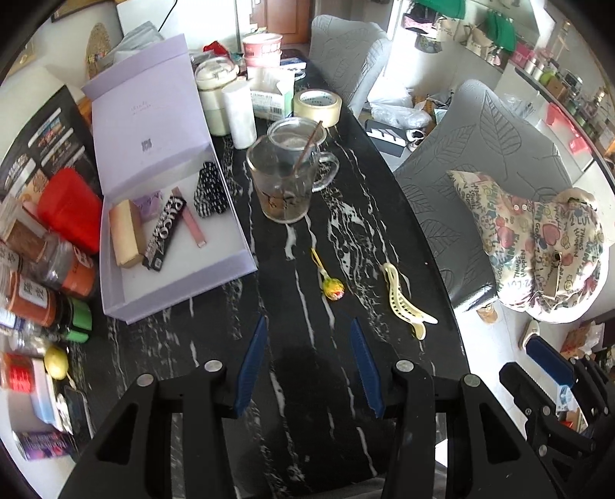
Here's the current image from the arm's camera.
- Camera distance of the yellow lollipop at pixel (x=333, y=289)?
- ~283 mm
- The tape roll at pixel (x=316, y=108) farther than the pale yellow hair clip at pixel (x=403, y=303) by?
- ~111 mm
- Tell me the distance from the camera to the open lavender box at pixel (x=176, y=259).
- ~312 mm
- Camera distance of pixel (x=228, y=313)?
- ~291 mm
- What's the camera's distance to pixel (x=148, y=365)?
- ~252 mm
